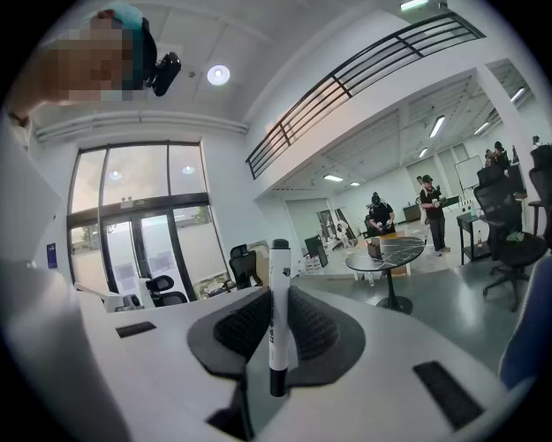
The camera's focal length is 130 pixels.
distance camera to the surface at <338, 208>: 7323 mm
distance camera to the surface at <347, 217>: 7171 mm
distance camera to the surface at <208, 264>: 3082 mm
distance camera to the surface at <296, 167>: 2711 mm
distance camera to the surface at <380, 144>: 2900 mm
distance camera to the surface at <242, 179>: 3953 mm
